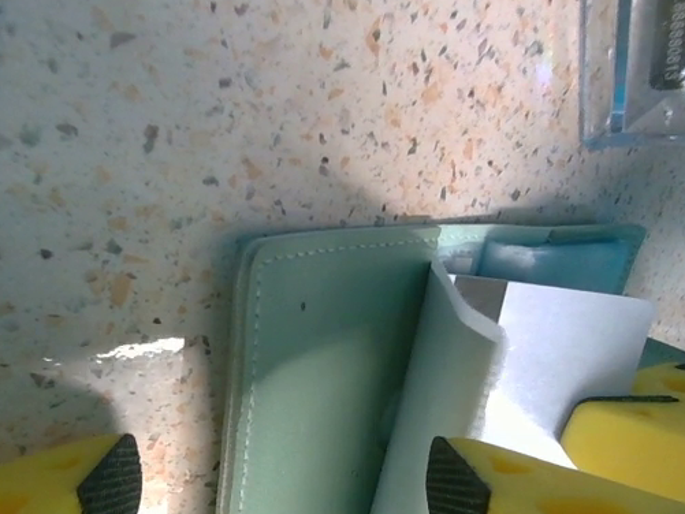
- How far is the dark credit card displaced sideways from the gripper fingers?
(1) left 10.6 centimetres
(2) right 10.6 centimetres
- 2
- How far is the dark credit card beyond where the jaws currently end, along the gripper axis?
(1) 6.4 centimetres
(2) 9.1 centimetres
- 2
- What vertical offset, in the gripper frame, lies between the dark credit card and the gripper's approach axis?
(1) up 7.0 centimetres
(2) down 7.0 centimetres
- 1
